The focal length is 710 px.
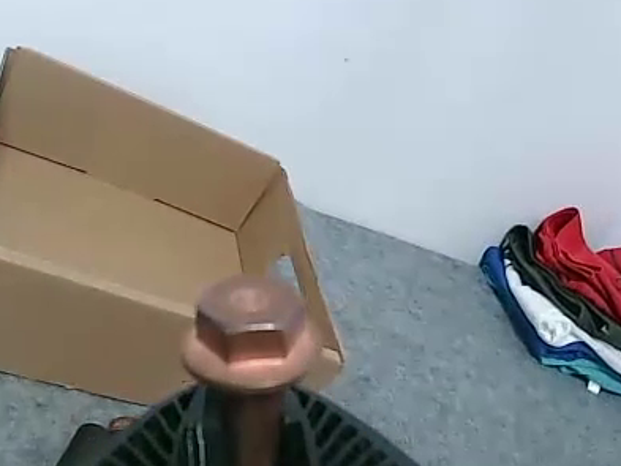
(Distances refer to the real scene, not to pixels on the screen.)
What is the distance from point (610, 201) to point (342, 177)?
0.319 metres

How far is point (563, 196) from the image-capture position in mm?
742

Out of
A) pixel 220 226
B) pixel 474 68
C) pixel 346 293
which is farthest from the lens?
pixel 474 68

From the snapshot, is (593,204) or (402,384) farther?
(593,204)

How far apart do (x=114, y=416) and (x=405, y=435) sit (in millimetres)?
207

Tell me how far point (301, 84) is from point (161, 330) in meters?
0.300

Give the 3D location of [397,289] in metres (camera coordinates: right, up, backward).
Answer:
(0.076, -0.050, -0.620)

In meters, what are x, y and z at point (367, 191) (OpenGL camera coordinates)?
(0.052, 0.037, -0.654)

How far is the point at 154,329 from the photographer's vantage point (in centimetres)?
31.1

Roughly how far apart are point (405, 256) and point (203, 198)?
25.4 cm

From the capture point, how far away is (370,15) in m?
0.543

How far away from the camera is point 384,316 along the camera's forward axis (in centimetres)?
57.0

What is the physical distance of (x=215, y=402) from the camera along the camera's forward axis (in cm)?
12.0

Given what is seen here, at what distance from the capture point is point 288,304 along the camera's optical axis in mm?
116

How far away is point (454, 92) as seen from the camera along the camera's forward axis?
613mm

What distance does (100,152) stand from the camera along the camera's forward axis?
1.498ft

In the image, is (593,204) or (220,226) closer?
(220,226)
